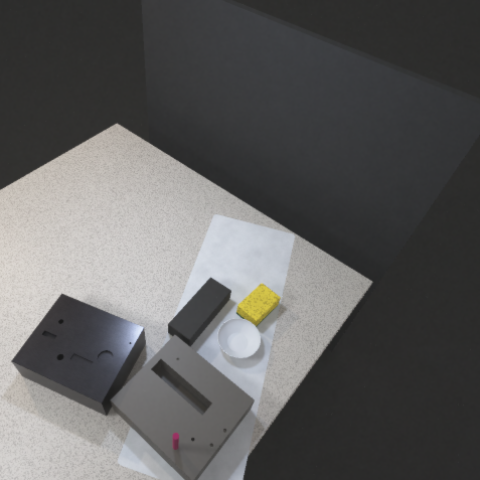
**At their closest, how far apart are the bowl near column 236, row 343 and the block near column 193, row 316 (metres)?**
0.029

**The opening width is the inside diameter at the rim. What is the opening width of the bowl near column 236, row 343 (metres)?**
0.091

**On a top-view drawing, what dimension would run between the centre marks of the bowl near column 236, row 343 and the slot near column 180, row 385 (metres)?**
0.168

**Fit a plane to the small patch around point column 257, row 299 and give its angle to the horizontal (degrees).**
0

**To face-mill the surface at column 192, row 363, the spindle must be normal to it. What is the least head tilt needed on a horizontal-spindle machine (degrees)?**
90

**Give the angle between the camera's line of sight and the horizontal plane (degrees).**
50

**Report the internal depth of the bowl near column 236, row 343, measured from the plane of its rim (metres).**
0.023

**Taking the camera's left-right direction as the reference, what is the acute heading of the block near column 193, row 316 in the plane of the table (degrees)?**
57

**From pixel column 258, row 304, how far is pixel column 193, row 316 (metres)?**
0.148

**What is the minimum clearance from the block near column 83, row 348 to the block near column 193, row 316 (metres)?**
0.053

